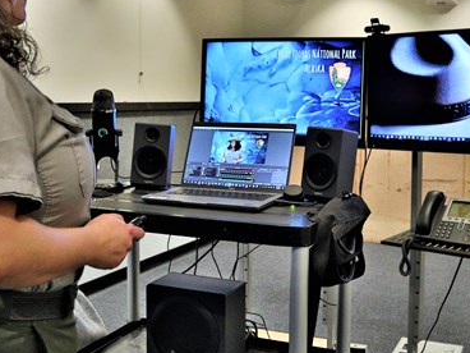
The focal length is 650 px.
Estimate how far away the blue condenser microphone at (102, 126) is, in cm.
226.4
